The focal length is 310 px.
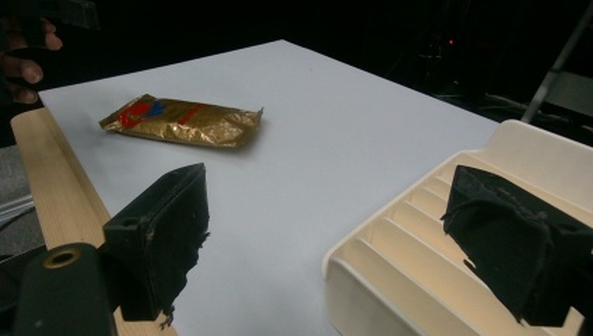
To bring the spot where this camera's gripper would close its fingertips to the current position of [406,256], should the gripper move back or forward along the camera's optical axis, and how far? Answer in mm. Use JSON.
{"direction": "forward", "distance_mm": 97}

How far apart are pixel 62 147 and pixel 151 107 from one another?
125 millimetres

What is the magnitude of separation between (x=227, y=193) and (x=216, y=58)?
1.345ft

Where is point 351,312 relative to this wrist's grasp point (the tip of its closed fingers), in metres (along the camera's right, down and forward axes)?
(0.023, 0.077, 0.061)

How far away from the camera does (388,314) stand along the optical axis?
0.459 ft

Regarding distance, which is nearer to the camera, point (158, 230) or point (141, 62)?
point (158, 230)

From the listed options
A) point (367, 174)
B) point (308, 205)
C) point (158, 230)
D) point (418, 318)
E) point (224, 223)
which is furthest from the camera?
point (367, 174)

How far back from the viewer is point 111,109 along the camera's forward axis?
1.459 ft

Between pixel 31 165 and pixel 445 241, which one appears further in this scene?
pixel 31 165

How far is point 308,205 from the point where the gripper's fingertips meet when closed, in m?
0.200

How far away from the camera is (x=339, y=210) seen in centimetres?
30.6

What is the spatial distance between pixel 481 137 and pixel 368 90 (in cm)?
19.6

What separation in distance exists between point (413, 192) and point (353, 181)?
93mm

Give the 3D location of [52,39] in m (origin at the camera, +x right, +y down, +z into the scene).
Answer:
(-0.262, -0.137, 0.325)

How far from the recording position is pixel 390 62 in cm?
160.9

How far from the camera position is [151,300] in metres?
0.070

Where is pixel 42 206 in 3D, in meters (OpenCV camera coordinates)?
(-0.269, 0.041, 0.320)

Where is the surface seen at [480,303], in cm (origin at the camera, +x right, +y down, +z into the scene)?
(10.8, 8.0, 17.7)

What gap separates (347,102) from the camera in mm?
493

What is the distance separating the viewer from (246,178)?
1.110 ft

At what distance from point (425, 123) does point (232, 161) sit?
0.289 metres

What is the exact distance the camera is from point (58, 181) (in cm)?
34.8

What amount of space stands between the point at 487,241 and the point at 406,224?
167 mm

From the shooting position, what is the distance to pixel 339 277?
0.162 m

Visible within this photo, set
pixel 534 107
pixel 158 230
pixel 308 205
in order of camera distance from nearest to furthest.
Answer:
pixel 158 230, pixel 308 205, pixel 534 107

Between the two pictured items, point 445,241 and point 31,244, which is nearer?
point 445,241

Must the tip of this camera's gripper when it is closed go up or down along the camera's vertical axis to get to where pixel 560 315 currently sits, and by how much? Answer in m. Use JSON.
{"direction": "down", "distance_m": 0.024}
